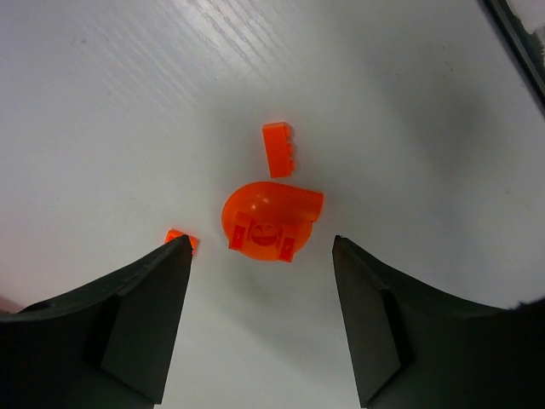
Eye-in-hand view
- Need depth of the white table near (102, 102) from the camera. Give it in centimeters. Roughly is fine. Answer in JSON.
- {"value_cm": 15}
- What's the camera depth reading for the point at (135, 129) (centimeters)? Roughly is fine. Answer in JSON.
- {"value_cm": 16}
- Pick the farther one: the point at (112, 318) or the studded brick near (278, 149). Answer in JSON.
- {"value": "studded brick near (278, 149)"}
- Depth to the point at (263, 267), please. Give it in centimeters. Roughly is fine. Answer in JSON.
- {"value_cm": 19}
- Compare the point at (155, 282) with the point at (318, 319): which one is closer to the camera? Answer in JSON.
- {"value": "point at (155, 282)"}
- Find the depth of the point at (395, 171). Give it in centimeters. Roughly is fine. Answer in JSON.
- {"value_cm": 16}
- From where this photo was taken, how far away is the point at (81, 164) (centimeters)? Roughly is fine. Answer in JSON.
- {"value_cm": 17}
